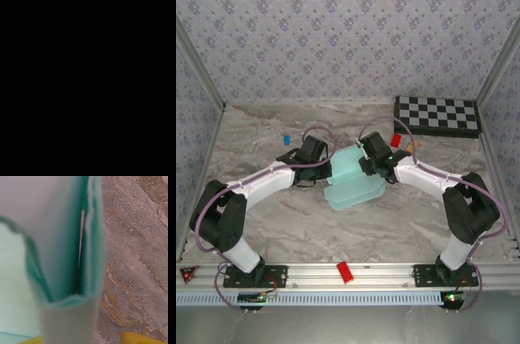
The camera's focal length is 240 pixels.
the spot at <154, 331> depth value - 19.9 cm
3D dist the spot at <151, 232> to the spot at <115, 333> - 9.4 cm
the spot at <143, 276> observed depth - 20.6 cm
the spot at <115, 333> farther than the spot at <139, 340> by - 11.0 cm
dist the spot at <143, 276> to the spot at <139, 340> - 12.8 cm
